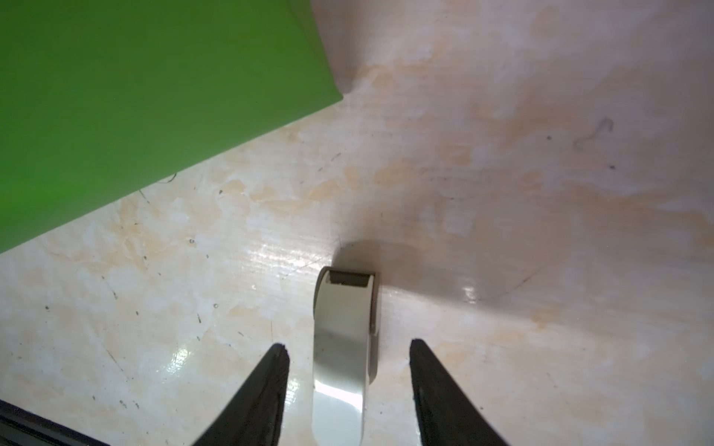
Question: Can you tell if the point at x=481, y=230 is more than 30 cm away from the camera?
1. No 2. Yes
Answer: 1.

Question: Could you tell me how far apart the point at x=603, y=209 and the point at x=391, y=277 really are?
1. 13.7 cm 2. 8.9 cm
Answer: 2.

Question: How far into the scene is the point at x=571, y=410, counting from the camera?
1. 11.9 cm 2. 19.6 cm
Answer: 1.

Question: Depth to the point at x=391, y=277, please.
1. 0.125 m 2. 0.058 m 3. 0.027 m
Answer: 1.

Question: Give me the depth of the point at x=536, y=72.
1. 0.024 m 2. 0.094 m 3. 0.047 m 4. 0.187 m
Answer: 2.

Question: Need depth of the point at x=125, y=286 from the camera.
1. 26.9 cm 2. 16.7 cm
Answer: 2.

